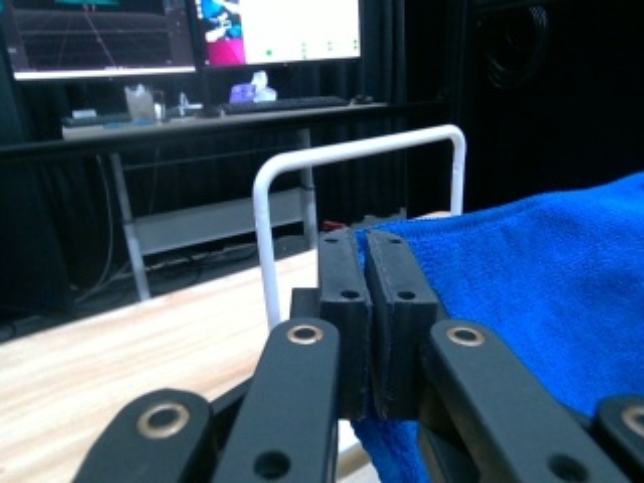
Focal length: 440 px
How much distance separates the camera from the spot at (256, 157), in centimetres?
Approx. 213.1 centimetres.

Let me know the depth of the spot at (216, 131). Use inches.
Approx. 43.1 inches.

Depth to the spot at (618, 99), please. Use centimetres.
Approx. 116.6 centimetres.

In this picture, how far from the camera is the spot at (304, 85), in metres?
Approx. 2.161 metres.

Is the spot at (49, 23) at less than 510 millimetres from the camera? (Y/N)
N.

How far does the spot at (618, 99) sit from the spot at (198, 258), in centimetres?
Approx. 179.1 centimetres.

